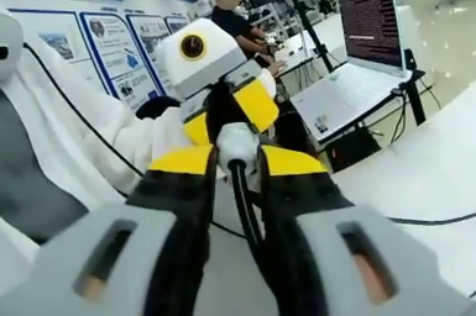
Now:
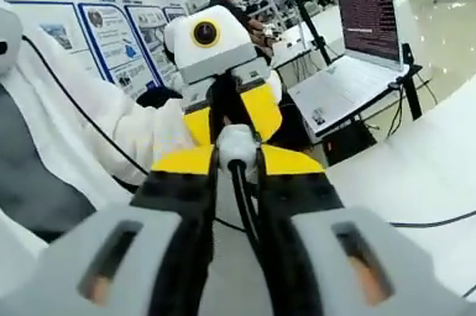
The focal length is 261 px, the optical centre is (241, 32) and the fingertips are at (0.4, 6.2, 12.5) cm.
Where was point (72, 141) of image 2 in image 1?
[72, 150]
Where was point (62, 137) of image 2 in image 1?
[62, 146]
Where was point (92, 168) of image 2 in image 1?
[91, 177]
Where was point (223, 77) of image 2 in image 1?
[218, 84]
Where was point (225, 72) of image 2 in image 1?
[220, 79]
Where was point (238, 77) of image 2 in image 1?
[231, 81]
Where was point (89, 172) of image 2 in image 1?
[89, 181]
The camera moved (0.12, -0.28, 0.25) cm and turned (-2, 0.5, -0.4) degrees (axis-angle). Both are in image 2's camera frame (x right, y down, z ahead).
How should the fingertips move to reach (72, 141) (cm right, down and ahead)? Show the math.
Same point in image 1: (72, 150)
Lens distortion: too large to triangulate
Depth: about 25.4 cm
Right of the camera: about -21.1 cm
Down from the camera: about 13.5 cm
From the fingertips = (right, down, depth) - fingertips = (-21.1, 13.5, 25.4) - (0.4, 6.2, 12.5) = (-21.5, 7.3, 12.9) cm
Between the fingers? no
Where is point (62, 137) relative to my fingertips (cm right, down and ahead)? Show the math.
Same point in image 1: (62, 146)
Lens distortion: too large to triangulate
Depth: about 24.4 cm
Right of the camera: about -21.8 cm
Down from the camera: about 12.8 cm
From the fingertips = (right, down, depth) - fingertips = (-21.8, 12.8, 24.4) - (0.4, 6.2, 12.5) = (-22.2, 6.6, 11.9) cm
Between the fingers? no
